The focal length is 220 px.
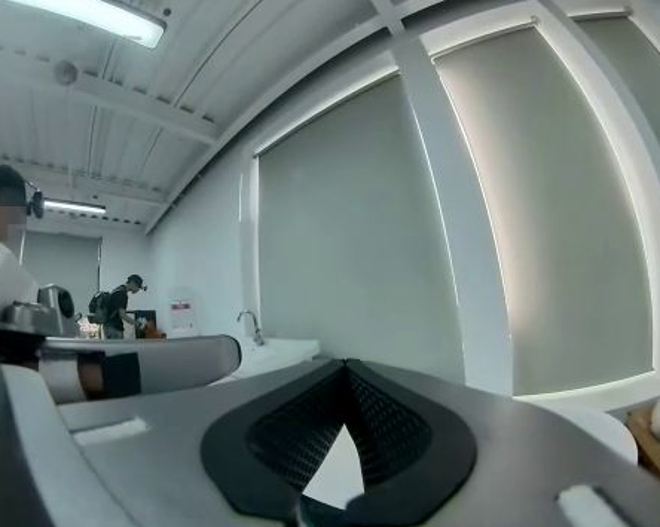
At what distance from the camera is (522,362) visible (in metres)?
0.787

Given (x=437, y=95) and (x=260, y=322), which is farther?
(x=260, y=322)

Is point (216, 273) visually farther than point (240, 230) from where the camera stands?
Yes

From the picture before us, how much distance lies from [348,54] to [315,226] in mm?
1347

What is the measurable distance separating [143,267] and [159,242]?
1.079 metres

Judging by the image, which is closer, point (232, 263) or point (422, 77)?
point (422, 77)

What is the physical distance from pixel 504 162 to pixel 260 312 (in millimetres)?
2005

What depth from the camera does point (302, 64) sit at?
1250 millimetres

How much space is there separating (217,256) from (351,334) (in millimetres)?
1560

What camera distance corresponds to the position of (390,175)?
48.79 inches

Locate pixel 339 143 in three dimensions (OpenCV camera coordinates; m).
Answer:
(0.059, -0.860, 1.471)

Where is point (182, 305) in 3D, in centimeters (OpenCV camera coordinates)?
(-164.3, 47.4, 226.9)

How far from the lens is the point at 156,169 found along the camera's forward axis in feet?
8.175

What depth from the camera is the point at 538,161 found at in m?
0.744

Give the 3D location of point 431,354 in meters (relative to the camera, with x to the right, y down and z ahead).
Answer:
(0.526, 0.484, 1.068)

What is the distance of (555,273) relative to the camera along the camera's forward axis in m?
0.721

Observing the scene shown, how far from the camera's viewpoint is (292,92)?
5.268 feet

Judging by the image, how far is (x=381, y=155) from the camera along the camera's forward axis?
127.6cm

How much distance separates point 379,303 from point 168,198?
3.549 meters

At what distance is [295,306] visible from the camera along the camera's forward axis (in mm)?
1650

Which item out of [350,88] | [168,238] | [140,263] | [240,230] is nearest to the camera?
[350,88]

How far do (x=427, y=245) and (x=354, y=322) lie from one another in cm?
63.3

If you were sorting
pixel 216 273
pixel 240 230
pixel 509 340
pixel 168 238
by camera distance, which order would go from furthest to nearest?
pixel 168 238 → pixel 216 273 → pixel 240 230 → pixel 509 340
